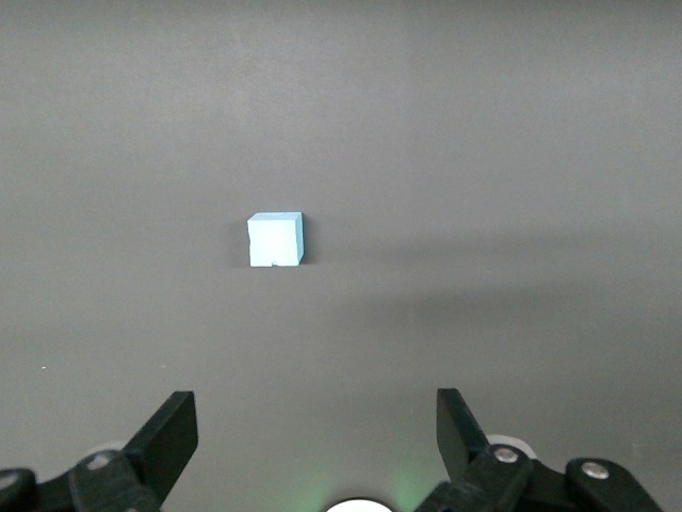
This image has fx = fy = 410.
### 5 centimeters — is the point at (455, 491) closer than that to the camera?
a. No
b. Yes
a. No

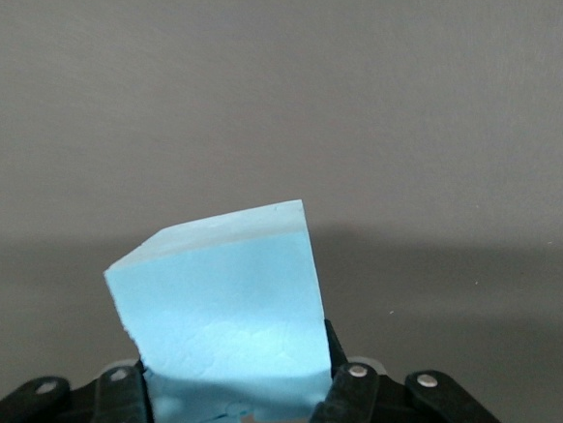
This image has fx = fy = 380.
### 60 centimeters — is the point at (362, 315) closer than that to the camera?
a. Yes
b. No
a. Yes

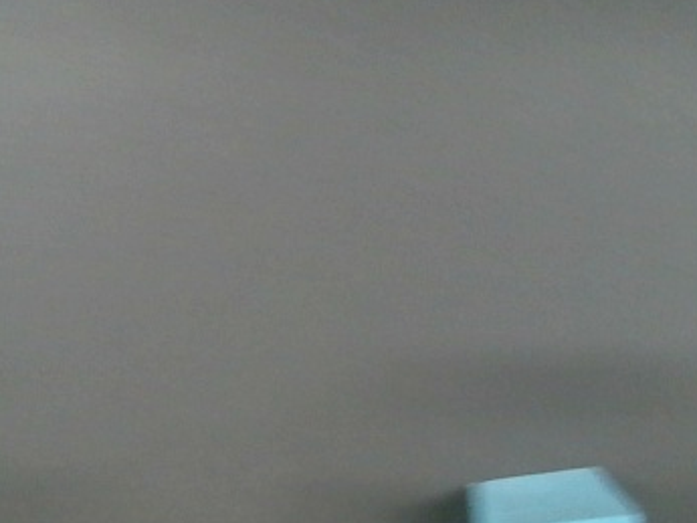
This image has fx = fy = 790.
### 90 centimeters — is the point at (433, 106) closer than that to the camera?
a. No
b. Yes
b. Yes

